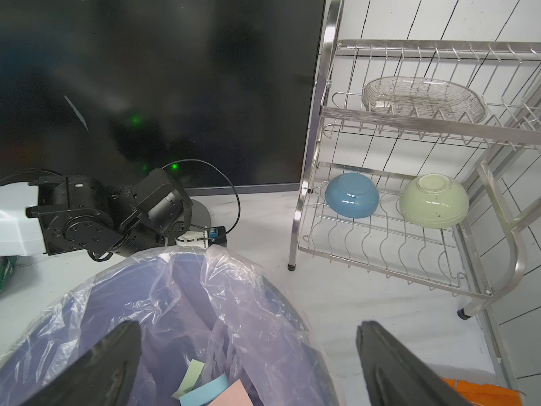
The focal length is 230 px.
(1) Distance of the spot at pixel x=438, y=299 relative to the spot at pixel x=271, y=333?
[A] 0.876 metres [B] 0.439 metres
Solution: [B]
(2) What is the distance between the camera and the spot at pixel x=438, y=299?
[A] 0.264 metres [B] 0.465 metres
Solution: [B]
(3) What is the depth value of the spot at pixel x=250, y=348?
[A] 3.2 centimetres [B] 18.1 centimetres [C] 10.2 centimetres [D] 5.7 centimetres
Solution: [B]
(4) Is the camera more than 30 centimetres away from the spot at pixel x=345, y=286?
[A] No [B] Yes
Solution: [B]
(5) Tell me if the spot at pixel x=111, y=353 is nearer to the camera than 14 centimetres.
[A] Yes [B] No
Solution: [A]
